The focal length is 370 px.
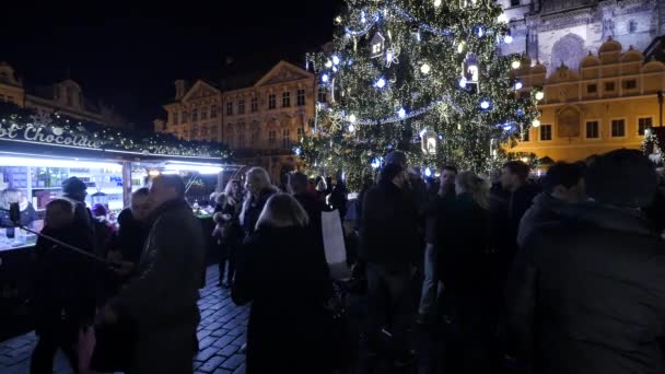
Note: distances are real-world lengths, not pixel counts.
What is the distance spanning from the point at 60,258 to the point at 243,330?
2452 mm

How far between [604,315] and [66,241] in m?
4.30

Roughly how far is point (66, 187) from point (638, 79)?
3639cm

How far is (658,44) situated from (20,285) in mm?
44867

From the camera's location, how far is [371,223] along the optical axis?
4156mm

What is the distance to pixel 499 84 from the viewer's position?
15391mm

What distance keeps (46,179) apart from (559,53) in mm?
46968

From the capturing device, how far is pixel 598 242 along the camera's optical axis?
5.32ft

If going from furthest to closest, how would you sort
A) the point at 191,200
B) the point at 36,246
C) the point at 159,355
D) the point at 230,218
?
the point at 191,200 → the point at 230,218 → the point at 36,246 → the point at 159,355

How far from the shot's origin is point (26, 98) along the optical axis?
108ft

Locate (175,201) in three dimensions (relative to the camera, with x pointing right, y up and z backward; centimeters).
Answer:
(-113, -11, -269)

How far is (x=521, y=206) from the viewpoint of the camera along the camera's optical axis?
15.6ft

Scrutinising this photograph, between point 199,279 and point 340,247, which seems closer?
point 199,279

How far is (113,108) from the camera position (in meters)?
43.2

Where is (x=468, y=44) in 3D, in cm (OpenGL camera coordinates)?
(504, 529, -1382)

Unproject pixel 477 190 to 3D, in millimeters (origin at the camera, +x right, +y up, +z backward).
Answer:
(1561, -41, -4020)

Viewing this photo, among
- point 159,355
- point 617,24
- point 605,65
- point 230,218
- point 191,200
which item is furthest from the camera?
point 617,24

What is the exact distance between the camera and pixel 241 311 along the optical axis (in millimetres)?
5918

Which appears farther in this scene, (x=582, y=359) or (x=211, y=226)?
(x=211, y=226)

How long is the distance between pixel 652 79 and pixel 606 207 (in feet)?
116

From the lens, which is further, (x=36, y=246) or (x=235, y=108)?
(x=235, y=108)

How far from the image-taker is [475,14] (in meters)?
13.5

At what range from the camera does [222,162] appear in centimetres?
1170
